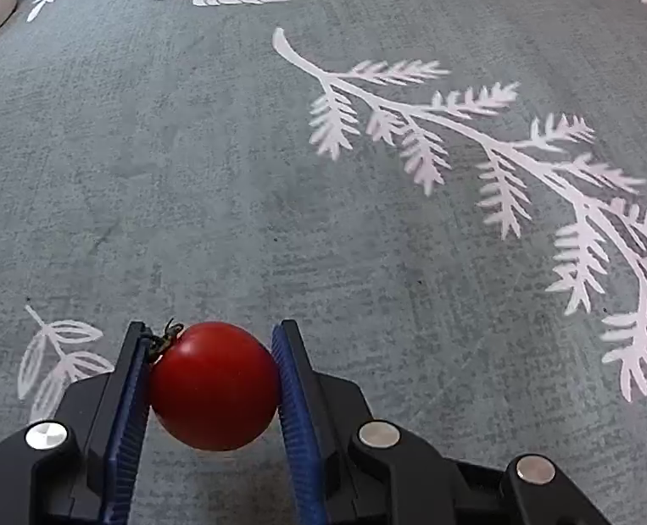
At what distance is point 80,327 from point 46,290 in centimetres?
2.6

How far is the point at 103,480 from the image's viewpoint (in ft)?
0.223

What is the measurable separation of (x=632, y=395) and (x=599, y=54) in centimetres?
18.5

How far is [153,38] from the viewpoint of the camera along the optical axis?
28.4 centimetres

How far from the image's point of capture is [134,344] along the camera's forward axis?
10.1 cm

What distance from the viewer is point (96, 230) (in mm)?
191

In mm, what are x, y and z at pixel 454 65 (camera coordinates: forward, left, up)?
(234, -66, 92)

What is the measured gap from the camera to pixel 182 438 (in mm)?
110

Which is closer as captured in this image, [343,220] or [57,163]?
[343,220]

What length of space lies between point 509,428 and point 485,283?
4.8 cm

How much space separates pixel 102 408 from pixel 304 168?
13.7 cm

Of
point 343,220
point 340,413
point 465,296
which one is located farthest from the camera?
point 343,220

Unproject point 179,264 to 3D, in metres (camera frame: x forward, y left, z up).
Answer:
(0.176, 0.050, -0.001)

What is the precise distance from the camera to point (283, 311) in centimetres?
16.1

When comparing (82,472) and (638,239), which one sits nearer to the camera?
(82,472)

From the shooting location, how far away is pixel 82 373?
0.151 meters

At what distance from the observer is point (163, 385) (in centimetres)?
10.3

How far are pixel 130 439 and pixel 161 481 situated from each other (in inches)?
2.19

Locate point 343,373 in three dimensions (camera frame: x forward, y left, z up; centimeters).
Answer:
(14.5, -0.6, -3.1)

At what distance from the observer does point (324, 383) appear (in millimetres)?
98

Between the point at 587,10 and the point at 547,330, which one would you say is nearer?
the point at 547,330

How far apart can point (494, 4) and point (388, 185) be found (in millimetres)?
170

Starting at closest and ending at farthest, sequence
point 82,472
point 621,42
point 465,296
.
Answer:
point 82,472 → point 465,296 → point 621,42
